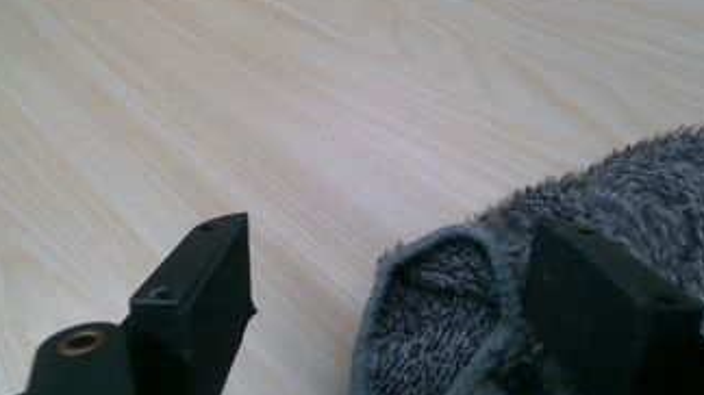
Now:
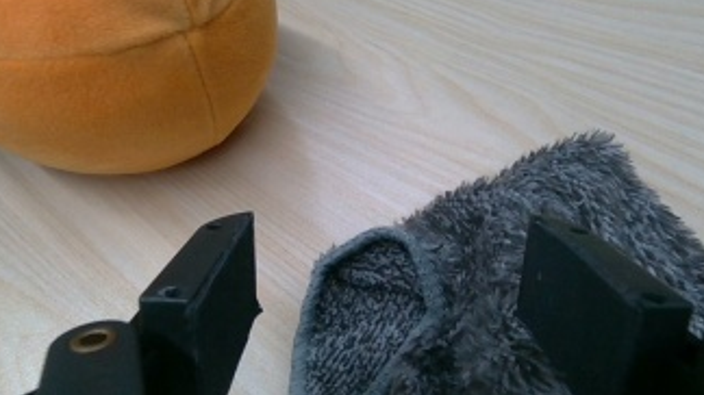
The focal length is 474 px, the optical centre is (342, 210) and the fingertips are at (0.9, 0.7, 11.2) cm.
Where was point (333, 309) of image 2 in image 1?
[397, 312]
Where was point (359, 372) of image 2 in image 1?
[426, 384]
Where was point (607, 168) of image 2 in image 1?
out of view
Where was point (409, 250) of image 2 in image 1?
[488, 252]
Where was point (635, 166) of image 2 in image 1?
out of view
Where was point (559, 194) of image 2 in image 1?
[662, 196]
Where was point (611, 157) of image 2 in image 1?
out of view
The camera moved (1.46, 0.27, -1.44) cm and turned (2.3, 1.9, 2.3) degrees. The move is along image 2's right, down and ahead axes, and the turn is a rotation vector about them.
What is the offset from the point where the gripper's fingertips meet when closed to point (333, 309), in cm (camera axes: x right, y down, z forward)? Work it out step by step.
Same point in image 1: (397, 312)
Lens distortion: small
Without the rotation = (397, 312) rotated by (-2.3, -1.9, -2.3) degrees = (386, 330)
Parallax in x = 386 - 333 = 53 px
Pixels from centre = 386 - 342 = 44 px
Depth = (focal length * move right - pixels from centre * move ahead) / parallax = (474 * 1.46 - 44 * (-1.44)) / 53 = (692.04 - (-63.36)) / 53 = 755.4 / 53 = 14.3 cm
Right of the camera = (x - centre x) * depth / focal length = (333 - 342) * 14.3 / 474 = -0.3 cm
Down from the camera = (y - centre y) * depth / focal length = (309 - 210) * 14.3 / 474 = 3.0 cm
From the fingertips = (right, down, depth) - fingertips = (-0.3, 3.0, 14.3) - (0.9, 0.7, 11.2) = (-1.2, 2.3, 3.1) cm
Is that point where the fingertips would close? no
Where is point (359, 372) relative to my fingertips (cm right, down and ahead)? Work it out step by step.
Same point in image 1: (426, 384)
Lens distortion: small
Without the rotation = (426, 384) rotated by (-2.3, -1.9, -2.3) degrees = (418, 402)
Parallax in x = 418 - 359 = 59 px
Pixels from centre = 418 - 342 = 76 px
Depth = (focal length * move right - pixels from centre * move ahead) / parallax = (474 * 1.46 - 76 * (-1.44)) / 59 = (692.04 - (-109.44)) / 59 = 801.48 / 59 = 13.6 cm
Right of the camera = (x - centre x) * depth / focal length = (359 - 342) * 13.6 / 474 = 0.5 cm
Down from the camera = (y - centre y) * depth / focal length = (372 - 210) * 13.6 / 474 = 4.6 cm
From the fingertips = (right, down, depth) - fingertips = (0.5, 4.6, 13.6) - (0.9, 0.7, 11.2) = (-0.4, 3.9, 2.4) cm
Is that point where the fingertips would close? no
